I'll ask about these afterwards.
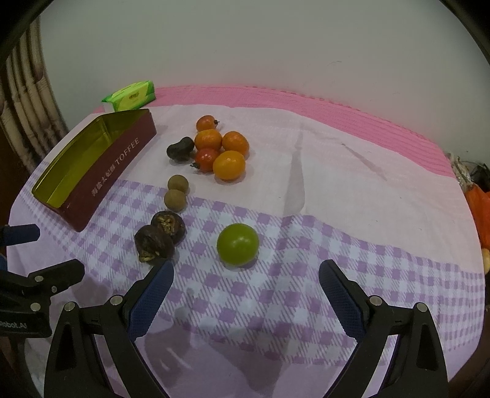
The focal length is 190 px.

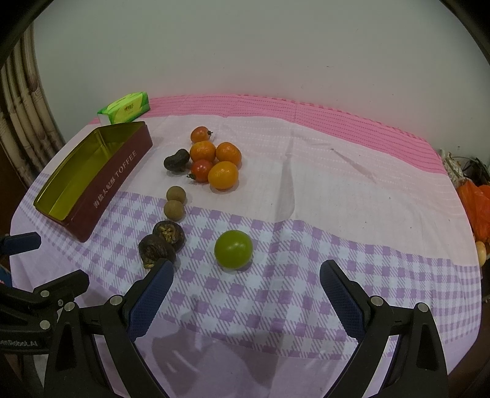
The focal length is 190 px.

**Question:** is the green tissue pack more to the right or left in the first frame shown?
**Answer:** Left.

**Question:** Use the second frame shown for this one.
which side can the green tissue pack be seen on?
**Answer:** Left.

